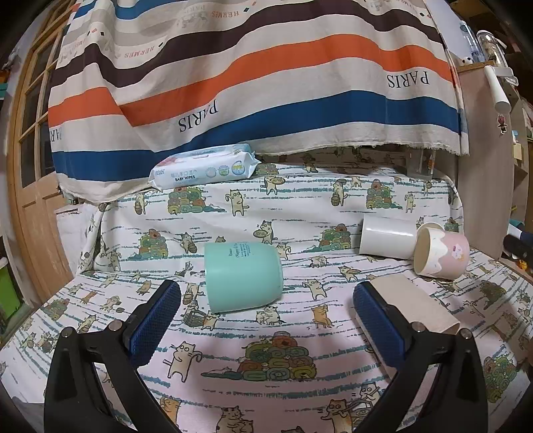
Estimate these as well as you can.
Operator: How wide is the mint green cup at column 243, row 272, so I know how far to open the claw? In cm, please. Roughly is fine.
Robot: I'd estimate 9cm.
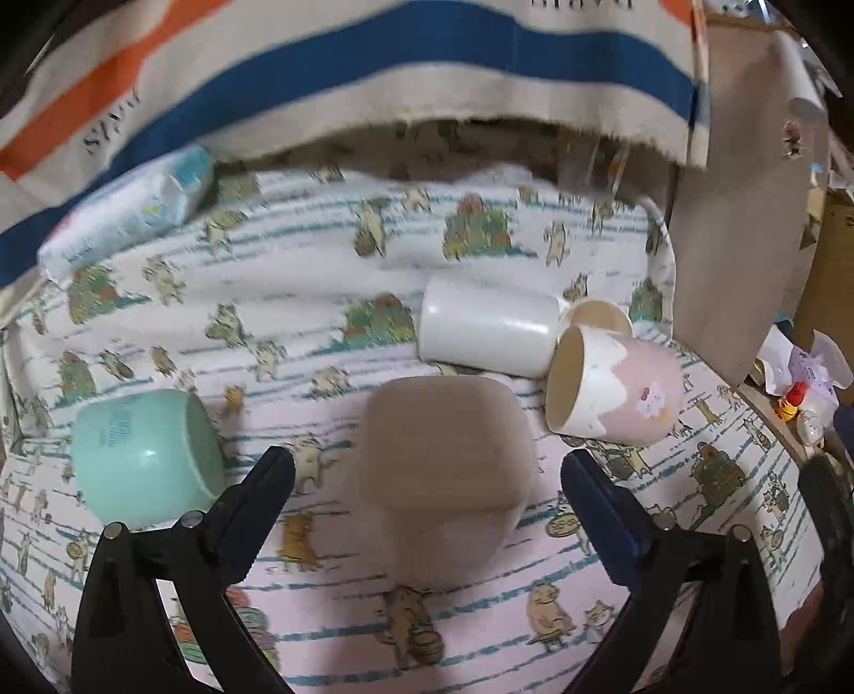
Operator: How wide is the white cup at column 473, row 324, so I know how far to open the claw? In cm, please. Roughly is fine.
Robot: I'd estimate 7cm.
